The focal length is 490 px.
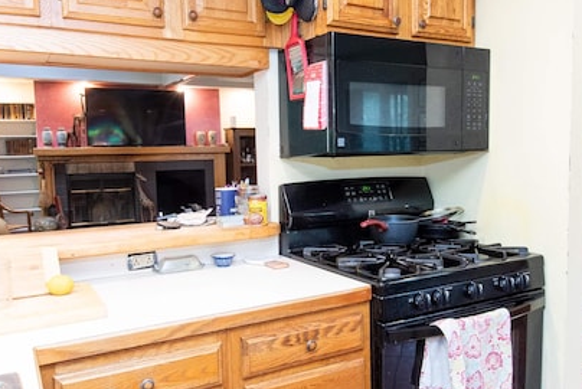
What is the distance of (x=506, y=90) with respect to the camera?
6.06ft

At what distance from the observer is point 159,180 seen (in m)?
6.99

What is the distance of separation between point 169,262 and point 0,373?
31.8 inches

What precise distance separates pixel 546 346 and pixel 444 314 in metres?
0.55

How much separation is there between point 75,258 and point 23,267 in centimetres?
17

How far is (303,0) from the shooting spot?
1699 mm

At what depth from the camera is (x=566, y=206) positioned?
5.43 feet

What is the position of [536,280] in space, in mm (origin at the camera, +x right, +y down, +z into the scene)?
(901, 315, 1738)

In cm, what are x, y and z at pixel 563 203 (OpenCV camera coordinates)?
(97, 4, 166)

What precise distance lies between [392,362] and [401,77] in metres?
0.98

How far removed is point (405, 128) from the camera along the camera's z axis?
1.80 meters

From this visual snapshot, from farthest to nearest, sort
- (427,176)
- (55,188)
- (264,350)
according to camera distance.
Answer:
(55,188) > (427,176) > (264,350)

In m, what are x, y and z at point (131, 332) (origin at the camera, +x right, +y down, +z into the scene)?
(-0.38, 0.33, 1.29)

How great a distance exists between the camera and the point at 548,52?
166cm

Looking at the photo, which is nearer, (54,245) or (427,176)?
(54,245)

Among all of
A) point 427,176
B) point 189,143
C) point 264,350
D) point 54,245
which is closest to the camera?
point 264,350

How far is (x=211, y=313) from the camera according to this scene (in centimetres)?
138

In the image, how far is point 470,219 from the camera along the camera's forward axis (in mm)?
2112

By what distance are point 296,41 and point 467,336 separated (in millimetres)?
1182

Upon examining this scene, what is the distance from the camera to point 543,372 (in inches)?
71.0

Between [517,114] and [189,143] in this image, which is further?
[189,143]

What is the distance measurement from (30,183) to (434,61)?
22.7ft

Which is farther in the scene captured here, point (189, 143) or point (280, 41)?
point (189, 143)
